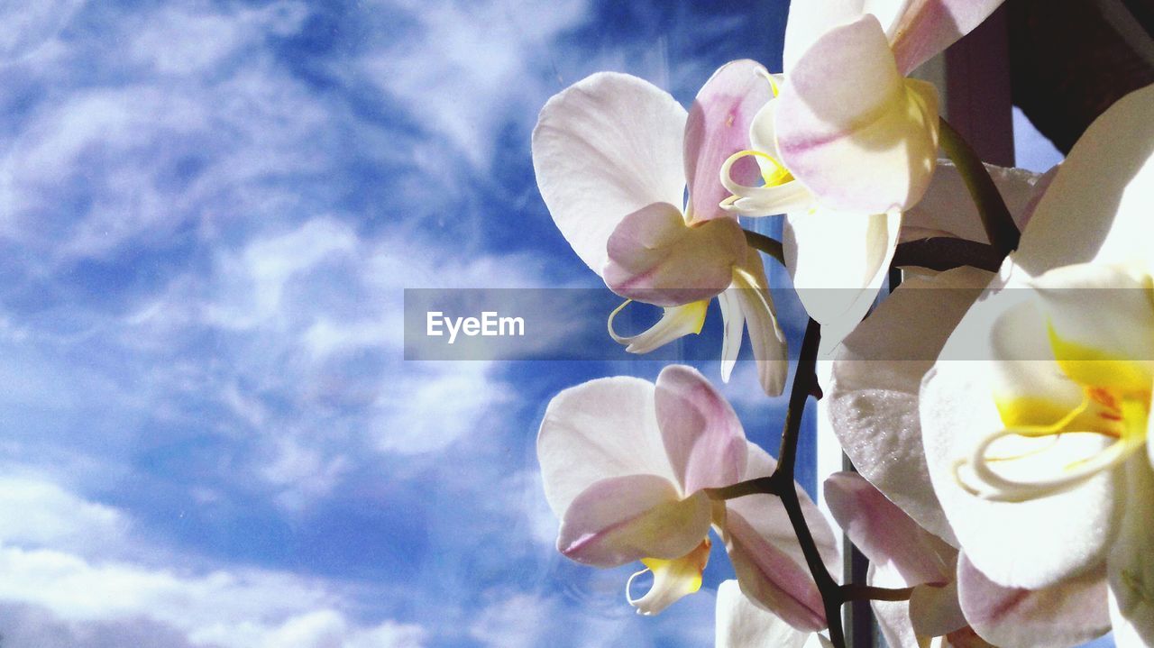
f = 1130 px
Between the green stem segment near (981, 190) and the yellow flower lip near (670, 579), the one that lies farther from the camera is the yellow flower lip.
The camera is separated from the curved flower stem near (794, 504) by 0.273 meters.
